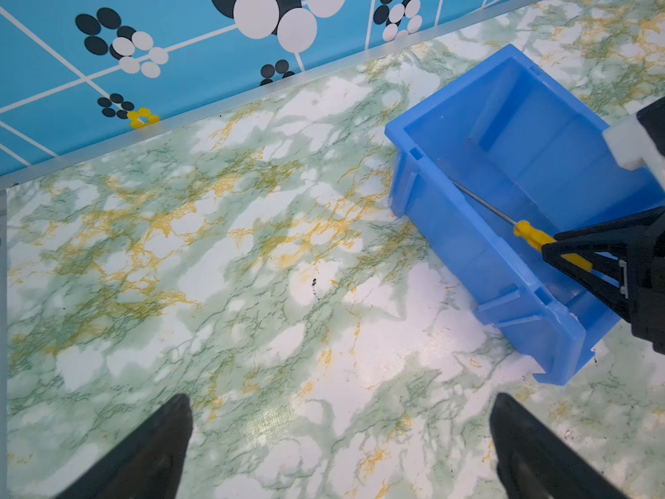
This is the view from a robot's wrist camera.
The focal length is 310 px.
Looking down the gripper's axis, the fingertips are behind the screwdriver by 20 cm.
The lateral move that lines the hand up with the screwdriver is 19 cm right.
